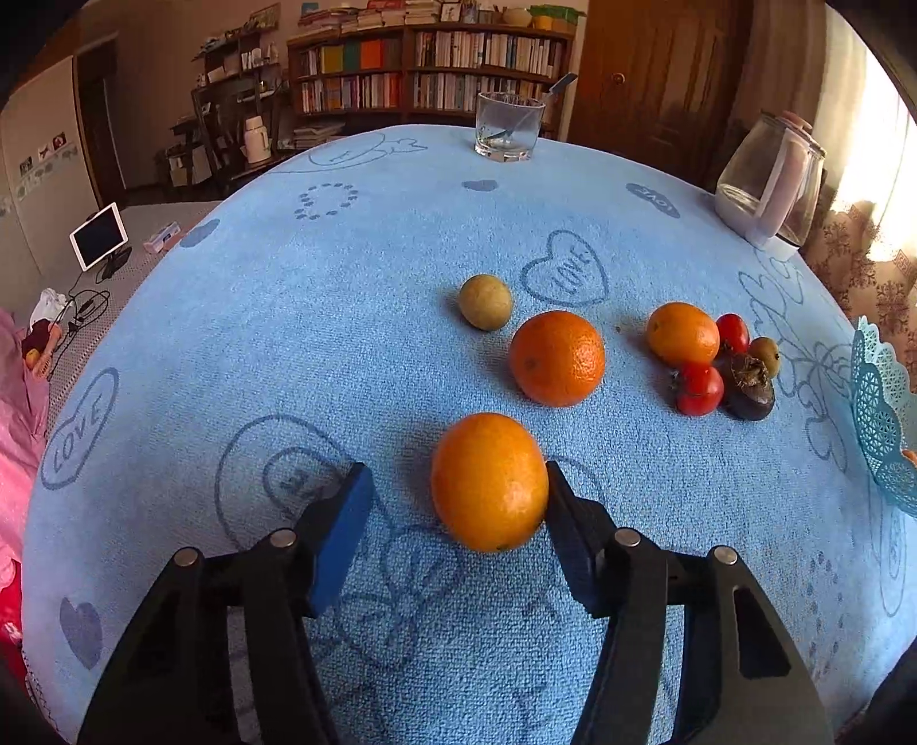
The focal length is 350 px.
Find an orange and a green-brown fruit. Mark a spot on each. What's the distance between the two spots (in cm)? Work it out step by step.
Orange: pixel (489, 481), depth ≈ 9.3 cm
Green-brown fruit: pixel (485, 301), depth ≈ 15.9 cm
Gap in the image plane ≈ 6.3 cm
Depth gap = 15.9 − 9.3 = 6.6 cm
Distance = √(gap in the image plane² + depth gap²) = √(6.3² + 6.6²) = 9.1 cm
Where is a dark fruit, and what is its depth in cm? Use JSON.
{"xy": [749, 387], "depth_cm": 13.9}
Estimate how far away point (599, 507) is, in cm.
8.6
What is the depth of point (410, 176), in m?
0.28
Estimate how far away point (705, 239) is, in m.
0.27
